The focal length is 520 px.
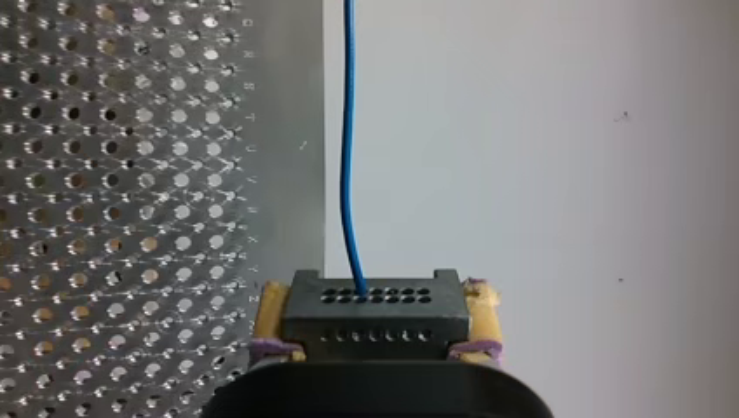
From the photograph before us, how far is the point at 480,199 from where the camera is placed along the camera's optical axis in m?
1.186

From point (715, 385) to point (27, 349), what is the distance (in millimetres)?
1636

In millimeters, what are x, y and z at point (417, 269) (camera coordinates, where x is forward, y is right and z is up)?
(1153, 101, -100)

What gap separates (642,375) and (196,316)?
133.1 cm

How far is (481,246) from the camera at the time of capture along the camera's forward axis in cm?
119.5

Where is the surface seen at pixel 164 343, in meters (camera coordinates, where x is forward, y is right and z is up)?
(0.334, -0.131, -0.076)

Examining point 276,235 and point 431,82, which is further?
point 431,82

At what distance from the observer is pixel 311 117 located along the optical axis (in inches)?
13.93

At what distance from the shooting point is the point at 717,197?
138.6cm

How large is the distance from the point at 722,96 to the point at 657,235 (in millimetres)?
411

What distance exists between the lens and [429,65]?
112.8cm

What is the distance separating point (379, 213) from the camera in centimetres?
111.5

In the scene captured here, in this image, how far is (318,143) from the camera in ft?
1.169

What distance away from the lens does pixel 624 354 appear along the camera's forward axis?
4.352ft

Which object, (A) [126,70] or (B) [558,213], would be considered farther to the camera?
(B) [558,213]

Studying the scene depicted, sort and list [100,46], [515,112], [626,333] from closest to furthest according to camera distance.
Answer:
[100,46] < [515,112] < [626,333]

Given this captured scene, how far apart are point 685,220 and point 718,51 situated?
448 millimetres

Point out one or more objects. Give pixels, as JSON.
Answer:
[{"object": "black connector", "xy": [375, 312]}]
